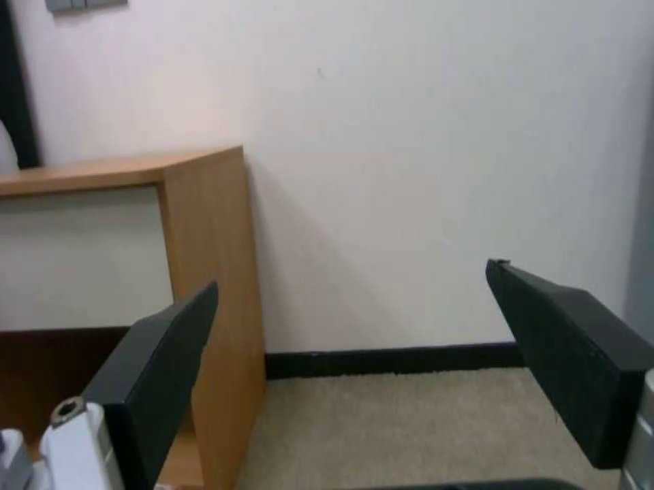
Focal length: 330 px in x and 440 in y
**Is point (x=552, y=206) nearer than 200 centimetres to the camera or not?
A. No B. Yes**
B.

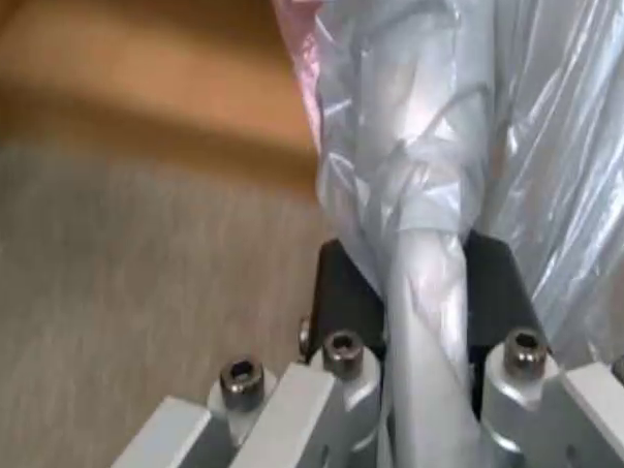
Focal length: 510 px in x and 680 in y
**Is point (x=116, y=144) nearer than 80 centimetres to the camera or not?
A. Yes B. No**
A.

